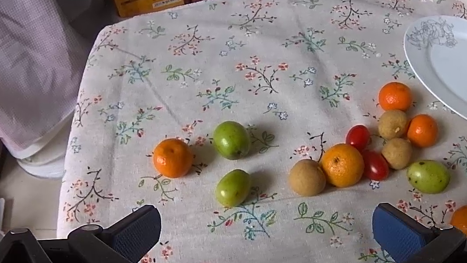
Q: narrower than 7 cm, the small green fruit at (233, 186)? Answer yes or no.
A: yes
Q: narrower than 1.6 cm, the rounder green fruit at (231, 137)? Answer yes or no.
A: no
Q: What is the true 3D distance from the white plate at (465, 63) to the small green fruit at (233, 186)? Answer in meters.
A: I'd say 0.32 m.
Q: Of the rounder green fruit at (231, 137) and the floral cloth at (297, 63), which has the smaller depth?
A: The rounder green fruit is the nearer one.
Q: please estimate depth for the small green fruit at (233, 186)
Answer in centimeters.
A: Maybe 24 cm.
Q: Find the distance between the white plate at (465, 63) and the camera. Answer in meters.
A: The camera is 0.35 m from the white plate at (465, 63).
